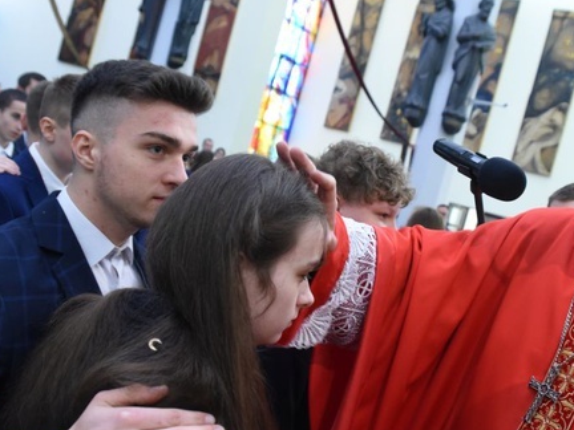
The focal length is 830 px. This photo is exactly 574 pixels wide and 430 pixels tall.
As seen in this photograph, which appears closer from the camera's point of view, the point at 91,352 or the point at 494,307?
the point at 91,352

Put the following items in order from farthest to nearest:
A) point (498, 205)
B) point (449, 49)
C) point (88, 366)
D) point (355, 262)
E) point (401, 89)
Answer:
1. point (401, 89)
2. point (498, 205)
3. point (449, 49)
4. point (355, 262)
5. point (88, 366)

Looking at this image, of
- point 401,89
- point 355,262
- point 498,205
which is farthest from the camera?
point 401,89

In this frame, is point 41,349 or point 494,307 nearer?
point 41,349

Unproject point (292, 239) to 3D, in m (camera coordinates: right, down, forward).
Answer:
(0.01, 0.04, 1.38)

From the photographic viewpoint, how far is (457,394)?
6.39 feet

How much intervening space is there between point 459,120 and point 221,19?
5.57 meters

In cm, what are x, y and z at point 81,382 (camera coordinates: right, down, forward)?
(-30, 25, 123)

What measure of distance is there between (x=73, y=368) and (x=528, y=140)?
42.1ft

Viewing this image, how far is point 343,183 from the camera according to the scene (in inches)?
106

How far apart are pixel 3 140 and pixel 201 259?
13.9 ft

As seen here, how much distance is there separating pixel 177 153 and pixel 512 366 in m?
0.92

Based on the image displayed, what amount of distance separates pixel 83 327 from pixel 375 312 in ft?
2.49

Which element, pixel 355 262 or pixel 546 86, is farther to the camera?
pixel 546 86

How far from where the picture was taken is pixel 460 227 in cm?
947

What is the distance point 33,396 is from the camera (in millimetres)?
1318

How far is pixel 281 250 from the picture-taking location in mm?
1365

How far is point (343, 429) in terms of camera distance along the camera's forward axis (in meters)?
1.80

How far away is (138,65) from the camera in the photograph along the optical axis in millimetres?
1997

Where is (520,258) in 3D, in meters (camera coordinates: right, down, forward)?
(0.59, 0.11, 2.07)

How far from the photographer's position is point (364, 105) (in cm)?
1596

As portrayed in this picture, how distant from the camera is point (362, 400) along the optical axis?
6.15 feet

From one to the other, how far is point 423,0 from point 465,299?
1406 cm
